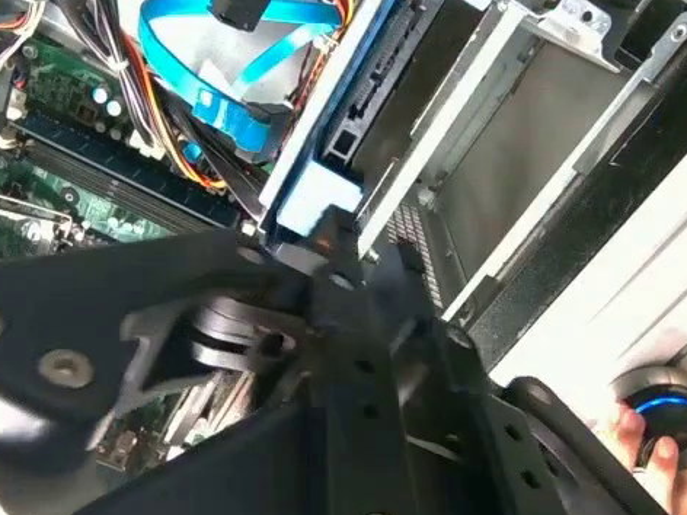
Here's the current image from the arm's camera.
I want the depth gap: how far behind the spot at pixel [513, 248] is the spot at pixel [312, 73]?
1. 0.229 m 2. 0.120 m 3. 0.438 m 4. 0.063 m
4
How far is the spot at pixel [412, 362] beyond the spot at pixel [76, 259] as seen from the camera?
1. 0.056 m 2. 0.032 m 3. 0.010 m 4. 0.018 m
2
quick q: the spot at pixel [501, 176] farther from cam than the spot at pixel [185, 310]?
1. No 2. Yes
2
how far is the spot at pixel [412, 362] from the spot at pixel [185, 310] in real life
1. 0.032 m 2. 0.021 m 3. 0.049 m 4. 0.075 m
3
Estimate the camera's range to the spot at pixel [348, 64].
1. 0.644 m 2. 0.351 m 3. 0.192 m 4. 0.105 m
3
